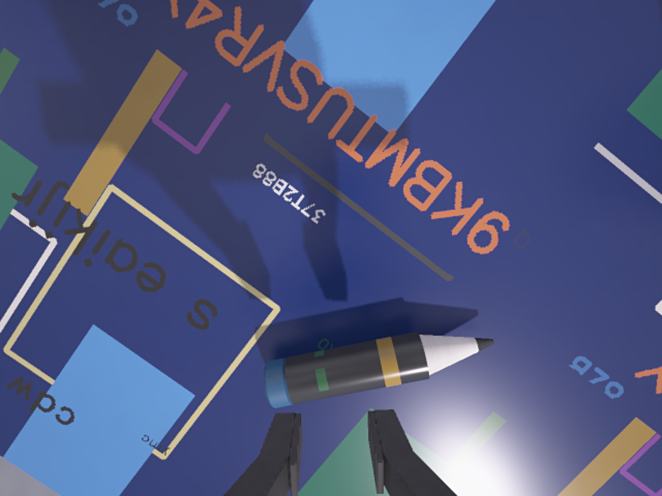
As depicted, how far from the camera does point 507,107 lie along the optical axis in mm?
141

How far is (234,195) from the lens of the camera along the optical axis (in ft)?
0.491

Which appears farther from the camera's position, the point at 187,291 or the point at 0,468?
the point at 0,468

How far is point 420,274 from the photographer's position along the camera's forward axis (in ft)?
0.499

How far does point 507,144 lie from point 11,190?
0.189m

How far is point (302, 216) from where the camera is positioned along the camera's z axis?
5.91 inches

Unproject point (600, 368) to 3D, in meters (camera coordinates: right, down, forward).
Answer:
(0.107, 0.048, 0.156)

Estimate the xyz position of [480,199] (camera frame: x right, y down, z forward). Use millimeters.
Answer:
(56, -18, 147)

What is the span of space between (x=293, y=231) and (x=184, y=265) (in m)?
0.045

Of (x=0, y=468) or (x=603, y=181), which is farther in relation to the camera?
(x=0, y=468)

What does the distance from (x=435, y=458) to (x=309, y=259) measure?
9.9 cm

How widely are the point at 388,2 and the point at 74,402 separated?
0.201 meters

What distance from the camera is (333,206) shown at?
0.149m

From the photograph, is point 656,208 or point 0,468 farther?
point 0,468

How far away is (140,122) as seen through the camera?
0.147 meters

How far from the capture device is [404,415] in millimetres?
162

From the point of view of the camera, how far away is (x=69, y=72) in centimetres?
14.5
